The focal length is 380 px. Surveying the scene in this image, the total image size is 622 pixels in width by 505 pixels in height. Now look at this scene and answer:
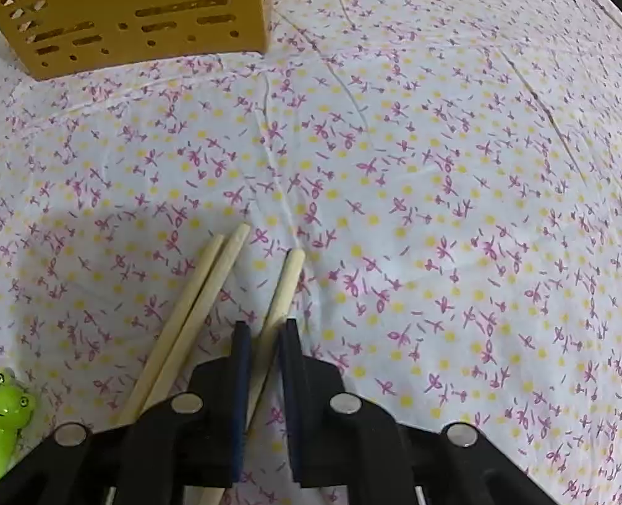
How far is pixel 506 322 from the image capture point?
130 mm

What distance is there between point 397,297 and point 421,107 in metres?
0.090

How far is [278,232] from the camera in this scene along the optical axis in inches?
5.57

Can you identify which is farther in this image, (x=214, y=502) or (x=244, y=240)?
(x=244, y=240)

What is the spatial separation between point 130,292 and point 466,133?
0.517 ft

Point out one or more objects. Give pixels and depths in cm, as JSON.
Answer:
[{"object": "single chopstick", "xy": [285, 276], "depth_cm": 13.5}, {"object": "green frog-handled utensil", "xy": [5, 419], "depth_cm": 10.1}]

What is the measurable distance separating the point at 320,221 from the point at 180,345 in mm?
68

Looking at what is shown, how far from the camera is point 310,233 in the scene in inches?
5.56

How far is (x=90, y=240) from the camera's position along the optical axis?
139 millimetres

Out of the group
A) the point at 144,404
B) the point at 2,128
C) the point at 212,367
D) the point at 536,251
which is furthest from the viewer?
the point at 2,128

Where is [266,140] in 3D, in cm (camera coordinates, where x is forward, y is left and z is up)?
(15.6, 1.8, 4.8)

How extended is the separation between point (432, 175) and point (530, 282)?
6.0cm

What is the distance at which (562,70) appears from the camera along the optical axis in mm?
177

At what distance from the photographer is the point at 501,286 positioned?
134mm

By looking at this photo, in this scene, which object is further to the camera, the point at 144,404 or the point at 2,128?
the point at 2,128

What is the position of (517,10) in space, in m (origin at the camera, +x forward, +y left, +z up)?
(0.197, -0.151, 0.163)

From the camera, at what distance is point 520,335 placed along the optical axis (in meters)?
0.128

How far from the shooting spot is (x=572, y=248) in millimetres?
139
